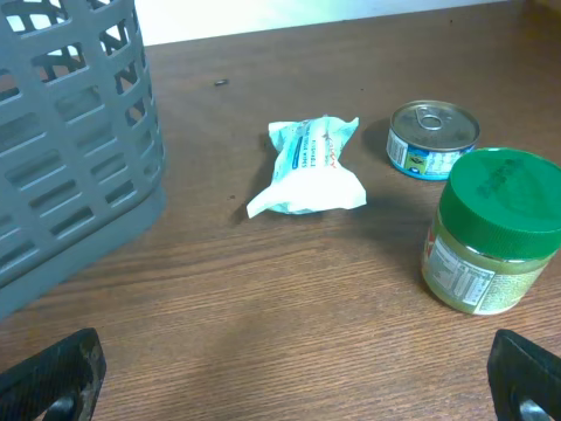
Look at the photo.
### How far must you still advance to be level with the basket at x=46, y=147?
0.126 m

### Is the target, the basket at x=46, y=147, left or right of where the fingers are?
left

